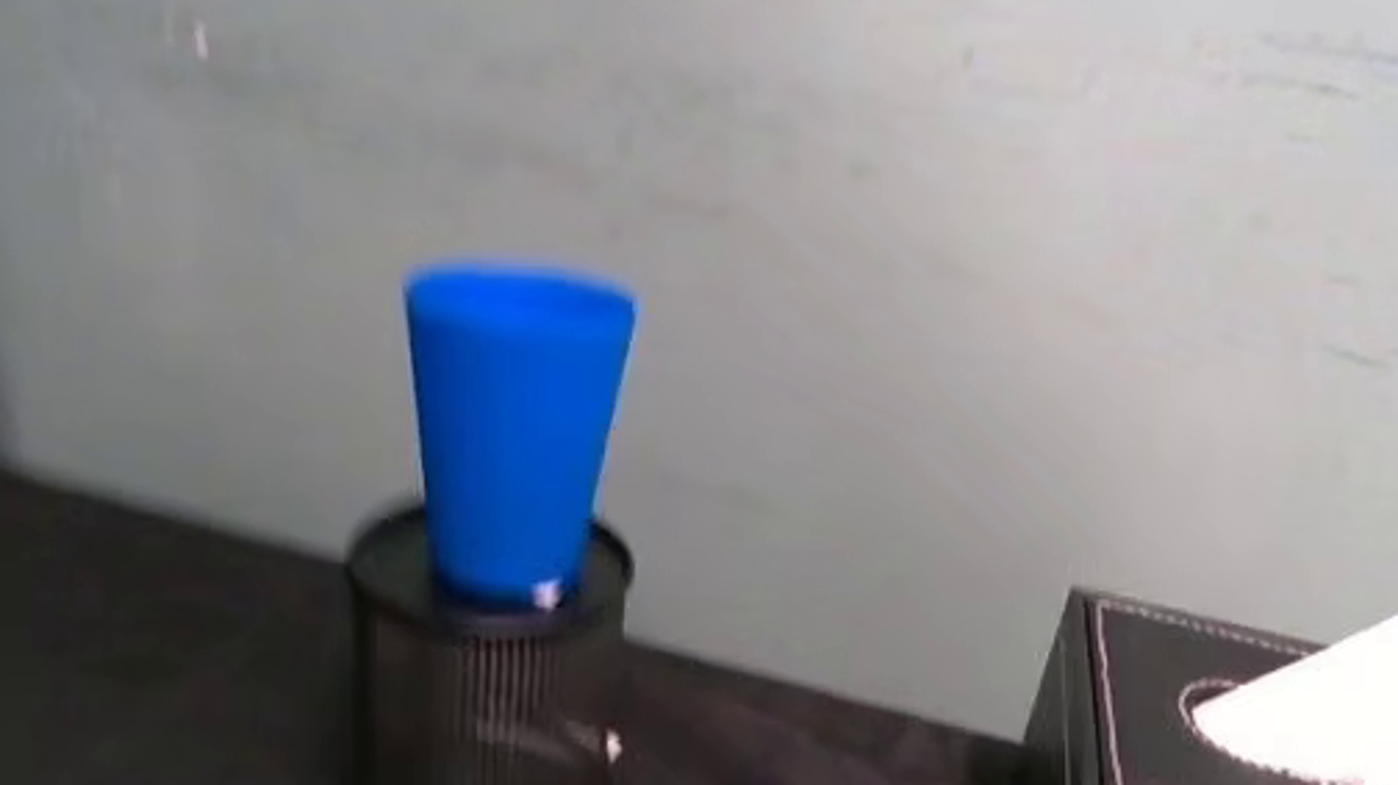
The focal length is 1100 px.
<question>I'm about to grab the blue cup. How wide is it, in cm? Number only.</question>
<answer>5.0</answer>
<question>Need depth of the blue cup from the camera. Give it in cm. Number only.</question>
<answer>27.1</answer>
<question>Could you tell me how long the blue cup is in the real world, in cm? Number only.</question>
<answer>9.8</answer>
